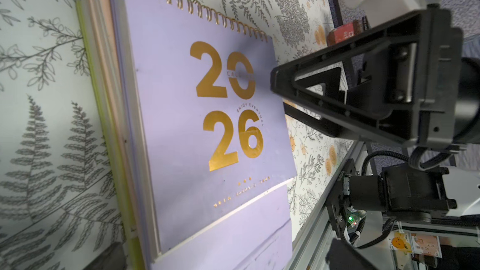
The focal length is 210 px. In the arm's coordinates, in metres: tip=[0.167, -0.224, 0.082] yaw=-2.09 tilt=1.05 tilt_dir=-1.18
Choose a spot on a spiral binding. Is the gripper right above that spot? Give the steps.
Spiral binding: pixel (211, 13)
Spot straight below the gripper: (189, 241)
Offset right in the image: about 0.005 m
Offset up in the image: about 0.141 m
Image right, in the arm's axes = (cos(yaw), sin(yaw)) = (cos(-2.09), sin(-2.09)) = (-0.496, -0.868)
Image up, in the arm's axes = (-sin(yaw), cos(yaw)) = (0.868, -0.496)
Move = offset right * image right + offset up * image up = 0.005 * (-0.496, -0.868) + 0.141 * (0.868, -0.496) = (0.120, -0.074) m
New position = tip + move = (0.167, -0.224) + (0.120, -0.074) = (0.287, -0.298) m
Length of the move = sqrt(0.120^2 + (-0.074)^2) = 0.141 m
Lined up (within 0.02 m)? 0.141 >= 0.02, so no
